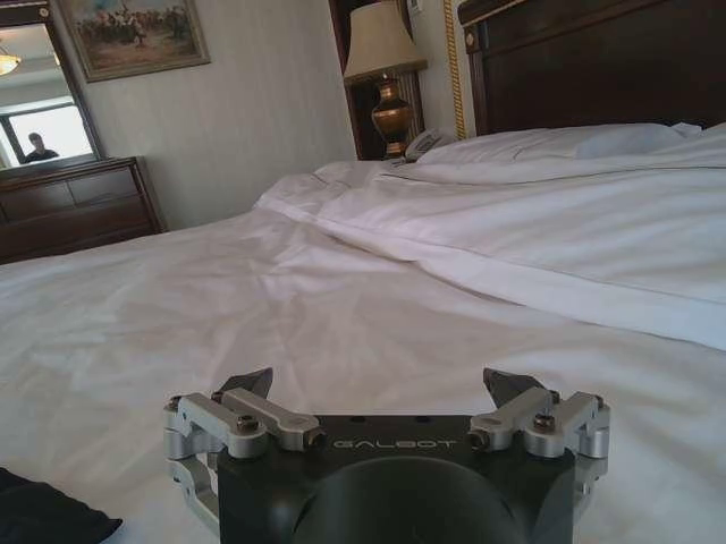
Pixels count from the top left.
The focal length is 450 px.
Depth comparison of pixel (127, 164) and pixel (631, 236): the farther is pixel (127, 164).
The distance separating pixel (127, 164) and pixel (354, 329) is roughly 8.6 feet.
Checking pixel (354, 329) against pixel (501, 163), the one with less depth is pixel (354, 329).
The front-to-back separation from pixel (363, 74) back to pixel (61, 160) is 2.6 feet.
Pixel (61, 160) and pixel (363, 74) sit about 7.0 feet from each other.
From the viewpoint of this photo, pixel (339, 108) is 11.2 feet away.
